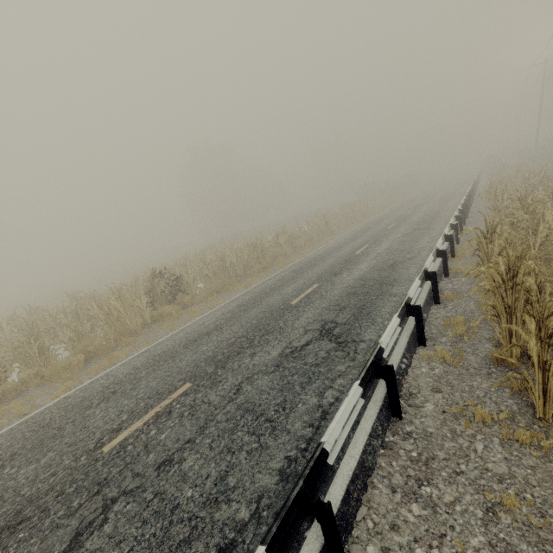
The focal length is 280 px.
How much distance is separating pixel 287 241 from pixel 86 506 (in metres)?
18.6

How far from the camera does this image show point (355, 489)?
3.14 m

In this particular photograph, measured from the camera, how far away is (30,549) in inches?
127

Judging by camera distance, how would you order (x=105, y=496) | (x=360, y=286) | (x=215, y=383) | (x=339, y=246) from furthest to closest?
1. (x=339, y=246)
2. (x=360, y=286)
3. (x=215, y=383)
4. (x=105, y=496)

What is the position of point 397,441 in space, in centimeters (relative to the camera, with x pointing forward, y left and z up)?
(366, -161, -218)

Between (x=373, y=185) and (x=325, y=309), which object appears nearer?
(x=325, y=309)

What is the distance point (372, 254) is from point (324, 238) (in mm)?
9596

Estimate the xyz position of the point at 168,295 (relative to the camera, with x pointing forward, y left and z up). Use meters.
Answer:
(13.98, 5.44, -0.98)

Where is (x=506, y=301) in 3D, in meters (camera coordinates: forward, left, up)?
(4.34, -3.61, -0.39)

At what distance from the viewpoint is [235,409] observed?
471cm

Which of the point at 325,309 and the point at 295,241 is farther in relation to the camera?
the point at 295,241

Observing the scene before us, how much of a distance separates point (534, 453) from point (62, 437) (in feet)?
23.9

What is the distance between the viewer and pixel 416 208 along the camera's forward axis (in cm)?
2359

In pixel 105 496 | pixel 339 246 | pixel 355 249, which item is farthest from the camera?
pixel 339 246

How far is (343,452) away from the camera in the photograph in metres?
3.55

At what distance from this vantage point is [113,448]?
4.51 m

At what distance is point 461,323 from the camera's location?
18.9 feet

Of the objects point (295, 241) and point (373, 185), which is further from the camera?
point (373, 185)

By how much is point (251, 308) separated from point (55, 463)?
609cm

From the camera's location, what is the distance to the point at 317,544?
2.69 m

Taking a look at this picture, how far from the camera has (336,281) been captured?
10023 millimetres
